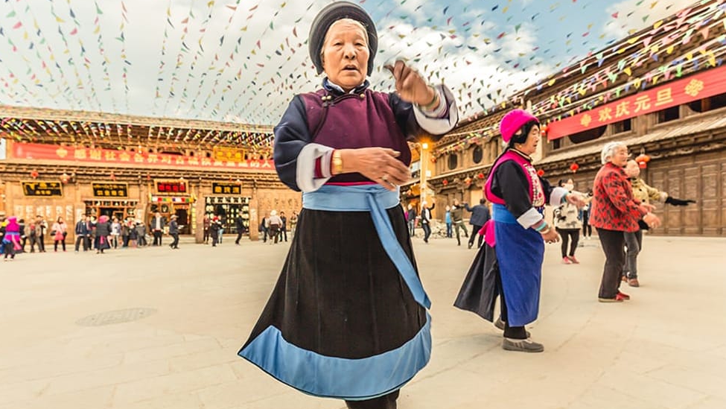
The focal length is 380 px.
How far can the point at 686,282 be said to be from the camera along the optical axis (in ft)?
16.8

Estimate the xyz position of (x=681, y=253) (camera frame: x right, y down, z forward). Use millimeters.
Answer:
(7026, 1085, 8695)

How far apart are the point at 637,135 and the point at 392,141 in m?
17.6

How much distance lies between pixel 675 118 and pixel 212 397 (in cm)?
1802

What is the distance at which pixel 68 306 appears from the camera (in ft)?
14.2

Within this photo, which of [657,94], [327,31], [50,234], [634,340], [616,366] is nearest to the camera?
[327,31]

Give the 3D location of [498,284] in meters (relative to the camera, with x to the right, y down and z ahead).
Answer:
(1.00, 0.59, 2.85)

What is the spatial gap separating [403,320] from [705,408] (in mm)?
1631

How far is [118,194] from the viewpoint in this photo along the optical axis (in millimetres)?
19135

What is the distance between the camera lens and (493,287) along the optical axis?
285cm

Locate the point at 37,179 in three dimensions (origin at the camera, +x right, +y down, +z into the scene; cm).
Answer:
(-1592, -120, 1777)

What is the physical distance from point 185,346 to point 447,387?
1956 mm

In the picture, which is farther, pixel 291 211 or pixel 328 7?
pixel 291 211

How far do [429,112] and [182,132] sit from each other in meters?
21.7

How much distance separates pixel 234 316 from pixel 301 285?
273 centimetres

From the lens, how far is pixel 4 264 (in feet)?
33.4

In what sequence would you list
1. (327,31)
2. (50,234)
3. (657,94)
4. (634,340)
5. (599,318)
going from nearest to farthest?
(327,31) < (634,340) < (599,318) < (657,94) < (50,234)

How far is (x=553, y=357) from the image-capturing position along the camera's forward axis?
2.54 meters

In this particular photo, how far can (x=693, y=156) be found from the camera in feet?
43.4

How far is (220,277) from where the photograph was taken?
650 centimetres

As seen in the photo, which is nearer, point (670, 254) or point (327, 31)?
point (327, 31)

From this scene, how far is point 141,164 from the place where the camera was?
760 inches

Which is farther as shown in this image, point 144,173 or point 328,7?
point 144,173
